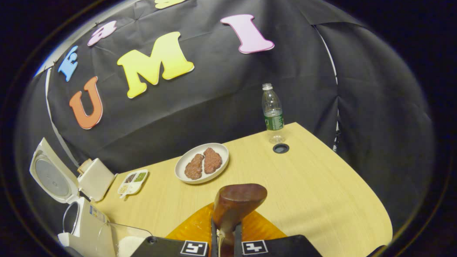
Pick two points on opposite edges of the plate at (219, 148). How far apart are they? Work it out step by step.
True size ≈ 20.2 cm
Edge pixels: (175, 175), (228, 152)
Apparent size = √((228 − 175)² + (175 − 152)²) = 58 px
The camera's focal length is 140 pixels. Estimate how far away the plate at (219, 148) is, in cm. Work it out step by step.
Distance from the camera = focal length × true size / apparent size = 140 × 20.2 / 58 = 48.8 cm
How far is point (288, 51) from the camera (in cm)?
47.0
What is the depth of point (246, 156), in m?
0.446
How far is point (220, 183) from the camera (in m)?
0.382
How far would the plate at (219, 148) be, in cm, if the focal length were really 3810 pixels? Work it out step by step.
Distance from the camera = focal length × true size / apparent size = 3810 × 20.2 / 58 = 1326.9 cm
